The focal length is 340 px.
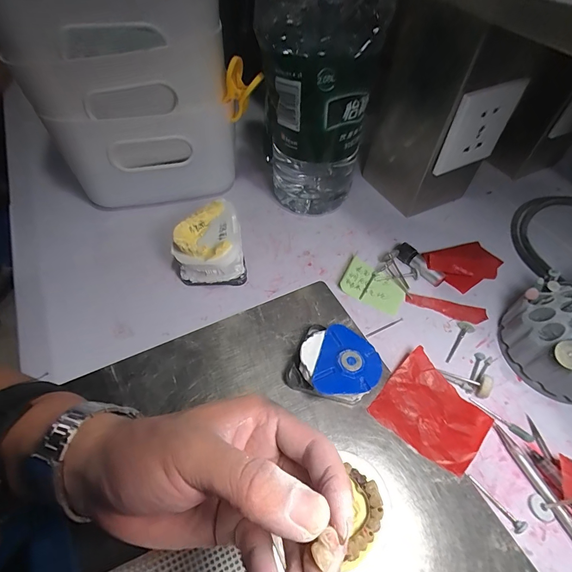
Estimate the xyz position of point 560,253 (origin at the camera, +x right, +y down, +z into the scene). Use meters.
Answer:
(0.326, -0.039, 0.405)

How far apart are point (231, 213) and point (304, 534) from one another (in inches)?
10.88

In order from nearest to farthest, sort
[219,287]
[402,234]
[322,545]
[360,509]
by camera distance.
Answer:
1. [322,545]
2. [360,509]
3. [219,287]
4. [402,234]

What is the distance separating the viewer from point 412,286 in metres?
0.370

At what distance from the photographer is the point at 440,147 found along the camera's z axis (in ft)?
1.190

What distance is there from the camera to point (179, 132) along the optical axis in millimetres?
357

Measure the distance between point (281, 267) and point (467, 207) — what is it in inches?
10.65

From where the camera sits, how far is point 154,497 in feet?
0.475

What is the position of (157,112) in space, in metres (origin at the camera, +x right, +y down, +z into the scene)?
(-0.126, -0.170, 0.334)

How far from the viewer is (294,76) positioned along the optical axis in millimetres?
307

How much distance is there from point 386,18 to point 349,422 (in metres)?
0.337

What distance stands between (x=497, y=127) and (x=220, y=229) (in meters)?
0.320

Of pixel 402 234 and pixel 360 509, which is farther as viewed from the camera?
pixel 402 234

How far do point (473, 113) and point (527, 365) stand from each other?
24.5 centimetres

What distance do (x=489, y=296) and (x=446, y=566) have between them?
0.252m

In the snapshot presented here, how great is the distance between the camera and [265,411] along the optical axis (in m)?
0.180

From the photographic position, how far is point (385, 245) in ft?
1.337

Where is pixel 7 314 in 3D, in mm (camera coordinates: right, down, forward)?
(-1030, 105, 1259)

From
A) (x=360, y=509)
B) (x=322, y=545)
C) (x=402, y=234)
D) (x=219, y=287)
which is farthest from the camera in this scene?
(x=402, y=234)

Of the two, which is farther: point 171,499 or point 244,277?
point 244,277

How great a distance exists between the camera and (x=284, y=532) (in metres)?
0.127

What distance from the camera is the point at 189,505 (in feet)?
0.481
